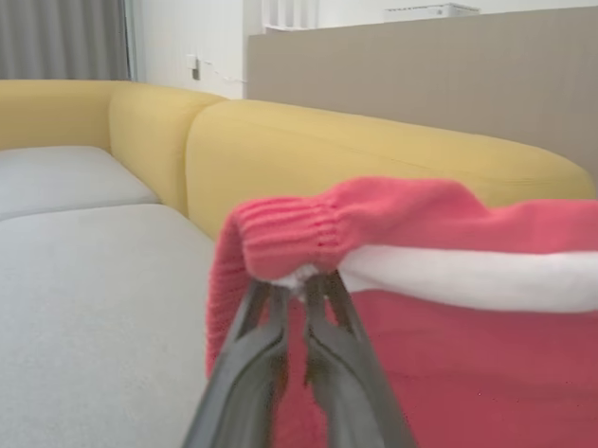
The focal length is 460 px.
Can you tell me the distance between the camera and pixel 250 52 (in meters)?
1.71

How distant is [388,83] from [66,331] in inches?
34.32

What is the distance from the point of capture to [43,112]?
231.0 cm

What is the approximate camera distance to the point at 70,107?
235.1 cm

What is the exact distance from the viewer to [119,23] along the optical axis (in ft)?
10.34

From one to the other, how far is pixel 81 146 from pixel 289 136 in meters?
1.82

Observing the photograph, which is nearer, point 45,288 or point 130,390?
point 130,390

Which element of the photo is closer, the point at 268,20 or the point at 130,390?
the point at 130,390

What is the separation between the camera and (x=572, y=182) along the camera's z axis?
0.66 m

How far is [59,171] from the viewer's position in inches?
71.28

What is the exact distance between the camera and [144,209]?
54.36 inches

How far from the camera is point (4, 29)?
2.82 meters

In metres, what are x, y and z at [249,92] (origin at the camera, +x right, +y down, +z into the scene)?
(-0.185, -0.497, 1.749)

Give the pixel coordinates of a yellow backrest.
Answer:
[369,158]

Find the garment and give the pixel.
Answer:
(540, 395)

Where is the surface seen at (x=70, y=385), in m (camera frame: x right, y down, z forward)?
(-0.307, 0.217, 0.613)

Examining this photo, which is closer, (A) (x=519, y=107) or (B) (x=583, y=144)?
(B) (x=583, y=144)

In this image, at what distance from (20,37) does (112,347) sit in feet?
9.75

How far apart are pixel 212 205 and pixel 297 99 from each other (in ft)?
1.47
